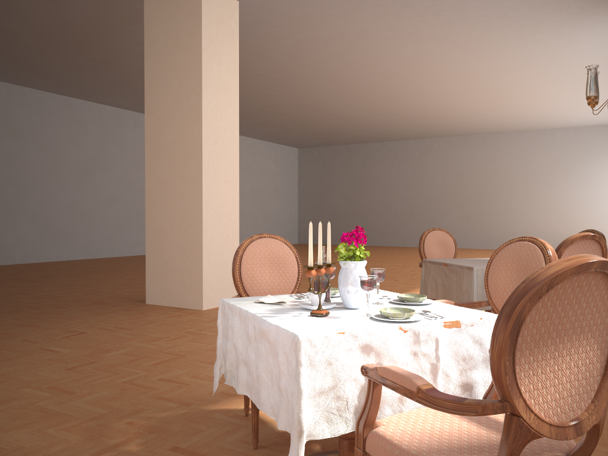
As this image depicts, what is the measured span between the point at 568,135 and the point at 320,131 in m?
8.02

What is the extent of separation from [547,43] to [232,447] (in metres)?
9.02

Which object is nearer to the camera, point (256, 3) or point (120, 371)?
point (120, 371)

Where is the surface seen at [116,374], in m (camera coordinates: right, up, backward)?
(-1.21, -0.95, -3.43)

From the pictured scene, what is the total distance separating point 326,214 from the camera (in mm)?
21677

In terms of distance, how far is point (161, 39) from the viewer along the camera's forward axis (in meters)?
6.15

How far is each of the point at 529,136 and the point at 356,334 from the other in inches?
711

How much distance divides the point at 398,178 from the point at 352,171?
1934 mm

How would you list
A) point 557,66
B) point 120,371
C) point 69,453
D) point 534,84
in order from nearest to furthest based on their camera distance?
1. point 69,453
2. point 120,371
3. point 557,66
4. point 534,84

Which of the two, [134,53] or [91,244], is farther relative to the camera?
[91,244]

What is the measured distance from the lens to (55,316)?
5.48 metres

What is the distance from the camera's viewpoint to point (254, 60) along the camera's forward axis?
1005 cm

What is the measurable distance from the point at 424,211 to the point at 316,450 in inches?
705

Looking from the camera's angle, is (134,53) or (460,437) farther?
(134,53)

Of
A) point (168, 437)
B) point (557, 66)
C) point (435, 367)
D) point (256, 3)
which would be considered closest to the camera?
point (435, 367)

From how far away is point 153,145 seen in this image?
624cm

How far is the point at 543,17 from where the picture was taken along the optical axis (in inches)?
311

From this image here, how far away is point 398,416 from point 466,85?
11.5 m

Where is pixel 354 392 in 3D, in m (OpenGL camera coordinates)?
(0.15, -0.49, -1.57)

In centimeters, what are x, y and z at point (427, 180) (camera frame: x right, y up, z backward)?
(453, 176, -1951)

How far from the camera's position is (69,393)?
3048mm

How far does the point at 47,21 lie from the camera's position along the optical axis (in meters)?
8.10

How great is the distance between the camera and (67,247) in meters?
13.0
